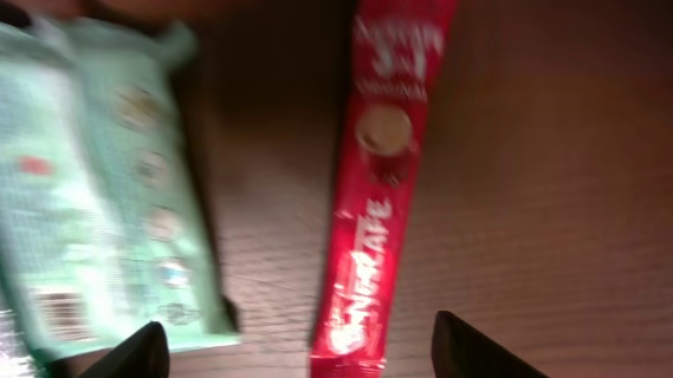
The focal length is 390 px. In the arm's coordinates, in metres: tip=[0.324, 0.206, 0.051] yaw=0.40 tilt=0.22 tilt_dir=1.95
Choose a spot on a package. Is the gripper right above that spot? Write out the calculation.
Package: at (401, 27)
Spot straight below the gripper: (290, 263)
Error right in the image ≈ 0.036 m
Error up in the image ≈ 0.087 m
Image right, in the arm's axes = (cos(yaw), sin(yaw)) = (cos(0.40), sin(0.40)) = (0.921, 0.389)
Image up, in the arm's axes = (-sin(yaw), cos(yaw)) = (-0.389, 0.921)
Move = error right × image right + error up × image up = 0.036 × (0.921, 0.389) + 0.087 × (-0.389, 0.921) = (-0.001, 0.094) m
Goal = tip + move = (0.324, 0.206) + (-0.001, 0.094) = (0.323, 0.300) m
Distance to move = √((-0.001)² + 0.094²) = 0.094 m
Lined up (within 0.02 m)? 0.094 ≥ 0.02, so no
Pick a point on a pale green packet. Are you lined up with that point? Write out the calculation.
Pale green packet: at (124, 60)
Spot straight below the gripper: (290, 263)
Error right in the image ≈ -0.049 m
Error up in the image ≈ 0.073 m
Image right, in the arm's axes = (cos(yaw), sin(yaw)) = (cos(0.40), sin(0.40)) = (0.921, 0.389)
Image up, in the arm's axes = (-sin(yaw), cos(yaw)) = (-0.389, 0.921)
Move = error right × image right + error up × image up = -0.049 × (0.921, 0.389) + 0.073 × (-0.389, 0.921) = (-0.074, 0.048) m
Goal = tip + move = (0.324, 0.206) + (-0.074, 0.048) = (0.250, 0.254) m
Distance to move = √((-0.074)² + 0.048²) = 0.088 m
Lined up (within 0.02 m)? 0.088 ≥ 0.02, so no
